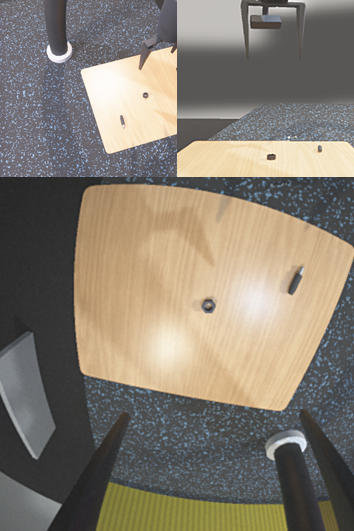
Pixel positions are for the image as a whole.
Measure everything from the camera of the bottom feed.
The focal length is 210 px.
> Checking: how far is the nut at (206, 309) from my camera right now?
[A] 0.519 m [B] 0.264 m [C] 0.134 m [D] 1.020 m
B
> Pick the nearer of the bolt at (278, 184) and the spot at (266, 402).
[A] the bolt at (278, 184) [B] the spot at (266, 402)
A
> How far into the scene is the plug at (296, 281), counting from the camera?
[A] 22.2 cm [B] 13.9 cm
A
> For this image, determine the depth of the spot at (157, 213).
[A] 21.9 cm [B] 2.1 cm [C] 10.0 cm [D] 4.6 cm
A
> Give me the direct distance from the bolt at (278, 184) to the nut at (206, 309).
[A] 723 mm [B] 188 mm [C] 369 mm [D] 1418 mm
B
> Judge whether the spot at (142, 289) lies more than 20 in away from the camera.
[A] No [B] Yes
A
